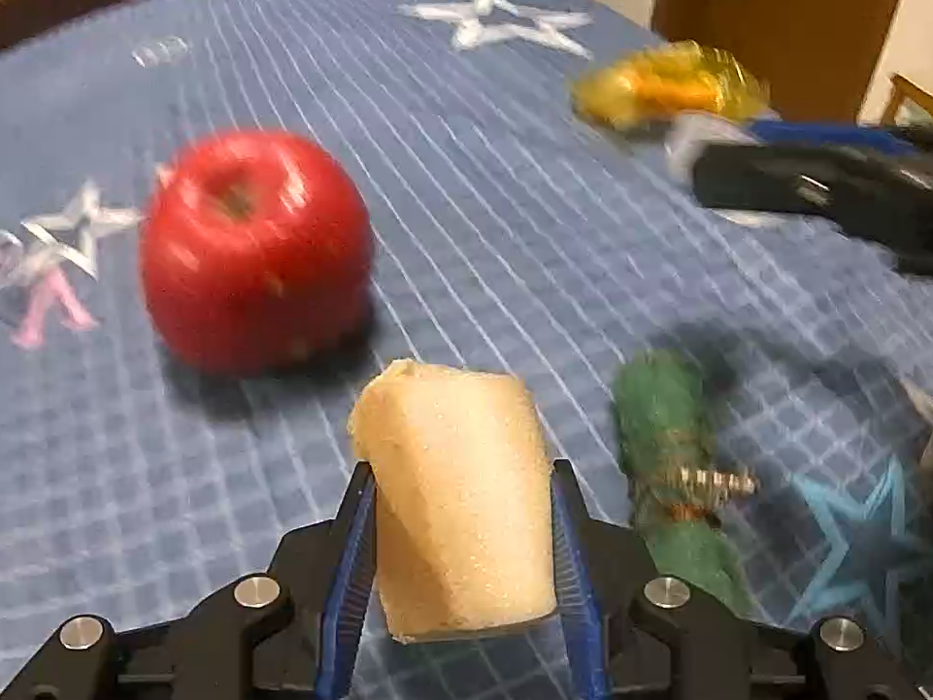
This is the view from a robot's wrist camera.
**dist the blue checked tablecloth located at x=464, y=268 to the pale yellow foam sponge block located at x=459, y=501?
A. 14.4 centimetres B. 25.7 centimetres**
A

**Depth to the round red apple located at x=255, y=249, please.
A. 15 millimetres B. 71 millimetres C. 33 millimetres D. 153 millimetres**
D

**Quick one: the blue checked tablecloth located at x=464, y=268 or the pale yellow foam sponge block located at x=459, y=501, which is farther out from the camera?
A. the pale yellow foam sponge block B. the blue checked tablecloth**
B

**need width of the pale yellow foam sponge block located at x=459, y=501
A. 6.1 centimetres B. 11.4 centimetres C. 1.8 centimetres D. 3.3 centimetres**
D

